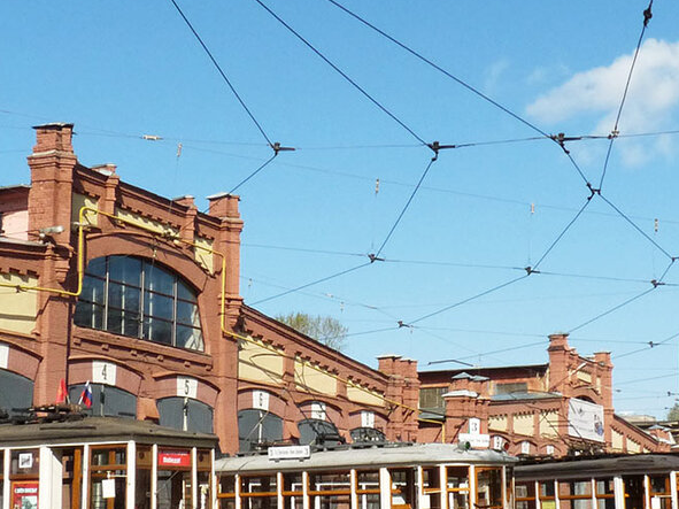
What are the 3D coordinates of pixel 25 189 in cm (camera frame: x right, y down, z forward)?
(-779, -163, 3271)

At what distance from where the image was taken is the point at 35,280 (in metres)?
30.9

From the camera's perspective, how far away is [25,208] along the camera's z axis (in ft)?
108

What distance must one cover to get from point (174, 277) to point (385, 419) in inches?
490

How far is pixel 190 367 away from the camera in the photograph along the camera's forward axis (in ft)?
118

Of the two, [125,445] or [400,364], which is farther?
[400,364]

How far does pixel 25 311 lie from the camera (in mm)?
30653

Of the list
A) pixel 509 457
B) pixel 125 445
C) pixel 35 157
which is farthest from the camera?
pixel 35 157

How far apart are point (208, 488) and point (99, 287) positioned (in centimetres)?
1508

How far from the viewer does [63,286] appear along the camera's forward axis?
31.4 m

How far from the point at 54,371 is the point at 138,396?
346cm

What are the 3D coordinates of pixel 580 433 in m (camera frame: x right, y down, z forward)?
(10.34, 7.69, 54.70)

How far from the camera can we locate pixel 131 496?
1771cm

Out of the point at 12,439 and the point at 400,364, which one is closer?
the point at 12,439

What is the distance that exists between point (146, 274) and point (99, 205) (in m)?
2.77

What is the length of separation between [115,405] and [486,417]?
19.2m

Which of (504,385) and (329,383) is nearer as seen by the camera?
(329,383)

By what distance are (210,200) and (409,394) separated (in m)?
12.1

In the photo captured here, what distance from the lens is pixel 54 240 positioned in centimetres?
3108

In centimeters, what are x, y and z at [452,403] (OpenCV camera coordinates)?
(414, 549, 4717)

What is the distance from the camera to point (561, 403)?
53.7m

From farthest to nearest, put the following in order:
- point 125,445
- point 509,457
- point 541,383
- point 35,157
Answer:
point 541,383
point 35,157
point 509,457
point 125,445

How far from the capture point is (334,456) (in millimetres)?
22965
